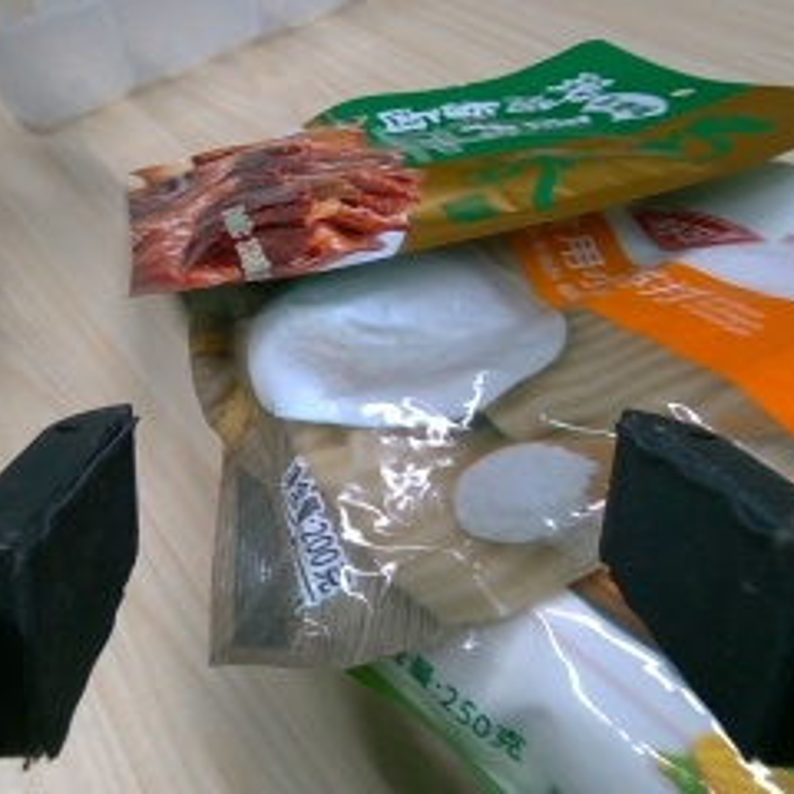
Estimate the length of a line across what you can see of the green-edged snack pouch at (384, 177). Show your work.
True size: about 22.5 cm
Endpoints: (135, 239), (755, 86)
Size in pixels = sqrt((755 - 135)^2 + (239 - 86)^2) = 639 px
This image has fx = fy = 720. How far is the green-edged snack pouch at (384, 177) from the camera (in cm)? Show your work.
Depth = focal length * true size / size in pixels = 720 * 22.5 / 639 = 25.4 cm
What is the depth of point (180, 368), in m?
0.24
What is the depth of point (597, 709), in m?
0.12
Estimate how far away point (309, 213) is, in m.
0.22
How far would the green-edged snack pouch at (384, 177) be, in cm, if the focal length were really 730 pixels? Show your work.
Depth = focal length * true size / size in pixels = 730 * 22.5 / 639 = 25.7 cm
